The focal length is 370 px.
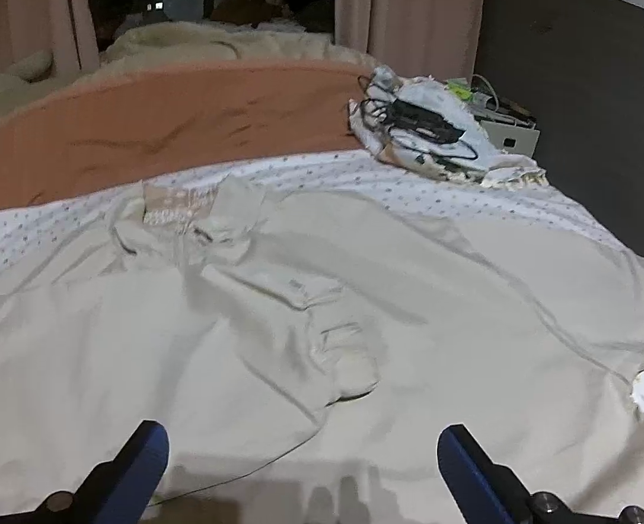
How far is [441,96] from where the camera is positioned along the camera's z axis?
72.6cm

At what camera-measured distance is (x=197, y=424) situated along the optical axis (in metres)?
0.208

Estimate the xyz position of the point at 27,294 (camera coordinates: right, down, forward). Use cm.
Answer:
(-31.3, 2.0, 29.7)

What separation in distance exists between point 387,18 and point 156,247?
1.408m

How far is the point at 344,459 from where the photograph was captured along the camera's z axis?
19.7cm

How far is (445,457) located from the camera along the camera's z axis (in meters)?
0.097

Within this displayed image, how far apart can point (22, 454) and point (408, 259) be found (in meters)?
0.391

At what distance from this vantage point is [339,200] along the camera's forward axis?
45.6 centimetres

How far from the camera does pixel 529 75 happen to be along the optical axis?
1.310 metres

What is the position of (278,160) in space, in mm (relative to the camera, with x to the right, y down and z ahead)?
(-68, -166, 575)

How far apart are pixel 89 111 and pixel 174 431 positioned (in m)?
0.572

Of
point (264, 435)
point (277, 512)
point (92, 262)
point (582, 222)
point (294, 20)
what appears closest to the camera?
point (277, 512)

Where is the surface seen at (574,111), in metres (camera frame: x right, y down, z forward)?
(1.030, -0.671, 1.151)

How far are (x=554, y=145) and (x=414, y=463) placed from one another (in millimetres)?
1601

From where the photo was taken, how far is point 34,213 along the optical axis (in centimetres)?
44.3

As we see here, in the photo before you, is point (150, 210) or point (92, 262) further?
point (150, 210)

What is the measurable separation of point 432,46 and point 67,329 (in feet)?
5.652

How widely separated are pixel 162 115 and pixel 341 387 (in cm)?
55.3

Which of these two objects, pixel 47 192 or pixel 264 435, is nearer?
pixel 264 435

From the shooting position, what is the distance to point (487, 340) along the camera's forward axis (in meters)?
0.282

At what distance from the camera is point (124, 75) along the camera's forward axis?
541 mm

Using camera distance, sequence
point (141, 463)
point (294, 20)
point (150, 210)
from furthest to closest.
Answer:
point (294, 20) > point (150, 210) > point (141, 463)

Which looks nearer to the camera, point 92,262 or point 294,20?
point 92,262
